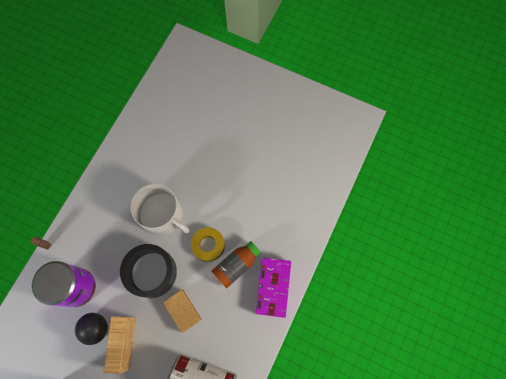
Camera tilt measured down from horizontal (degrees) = 74
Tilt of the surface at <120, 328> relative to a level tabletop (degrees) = 1
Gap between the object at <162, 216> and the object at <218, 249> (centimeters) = 1.2
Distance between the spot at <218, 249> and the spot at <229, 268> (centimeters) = 5.2
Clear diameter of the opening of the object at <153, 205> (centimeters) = 8.3
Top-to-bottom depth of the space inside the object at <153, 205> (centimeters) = 6.5
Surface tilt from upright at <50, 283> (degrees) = 90
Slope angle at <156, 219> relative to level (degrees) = 0
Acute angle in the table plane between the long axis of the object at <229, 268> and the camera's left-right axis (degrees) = 42
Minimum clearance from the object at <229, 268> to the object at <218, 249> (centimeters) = 1.3
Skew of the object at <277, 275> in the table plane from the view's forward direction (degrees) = 9
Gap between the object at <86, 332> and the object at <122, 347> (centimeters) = 1.5
